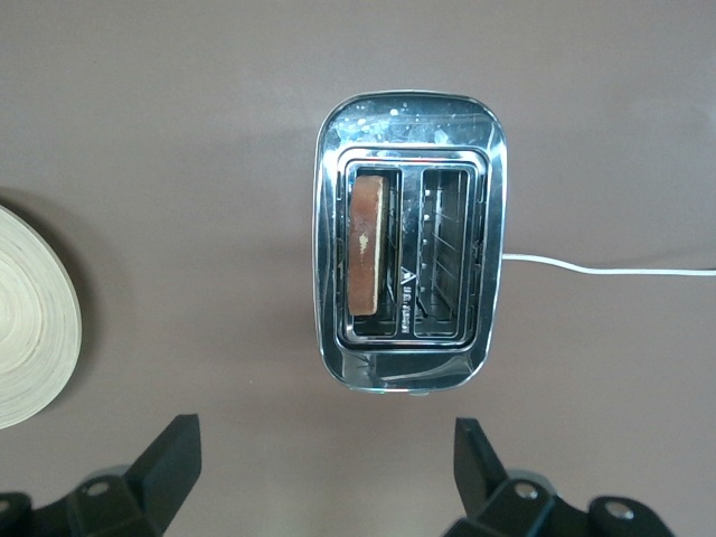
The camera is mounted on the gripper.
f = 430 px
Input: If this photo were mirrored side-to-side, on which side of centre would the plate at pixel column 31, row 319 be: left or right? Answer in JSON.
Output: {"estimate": "right"}
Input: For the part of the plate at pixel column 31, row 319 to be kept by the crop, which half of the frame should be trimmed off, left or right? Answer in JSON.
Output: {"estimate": "right"}
